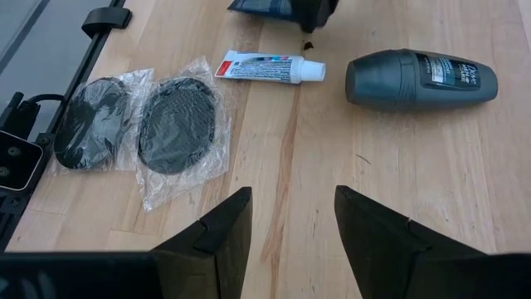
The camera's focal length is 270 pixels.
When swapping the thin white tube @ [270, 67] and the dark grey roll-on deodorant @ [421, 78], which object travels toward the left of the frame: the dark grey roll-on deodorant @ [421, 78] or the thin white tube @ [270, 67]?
The dark grey roll-on deodorant
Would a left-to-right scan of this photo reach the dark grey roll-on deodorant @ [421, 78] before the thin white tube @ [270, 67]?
No
